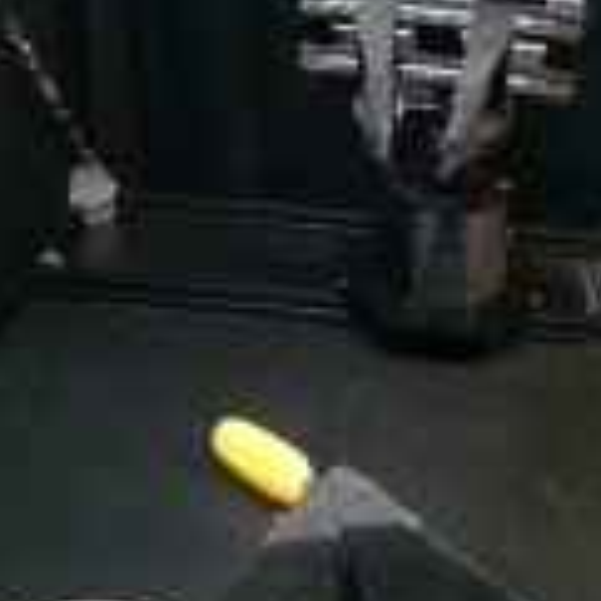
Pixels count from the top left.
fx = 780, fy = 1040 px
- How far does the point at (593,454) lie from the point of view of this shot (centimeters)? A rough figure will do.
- 63 centimeters
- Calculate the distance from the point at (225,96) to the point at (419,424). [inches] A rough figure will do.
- 20 inches
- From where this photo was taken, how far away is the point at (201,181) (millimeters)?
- 1085 millimeters
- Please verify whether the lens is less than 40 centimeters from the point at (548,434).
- nope
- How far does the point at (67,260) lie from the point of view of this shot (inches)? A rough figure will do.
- 38 inches
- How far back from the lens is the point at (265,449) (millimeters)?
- 597 millimeters
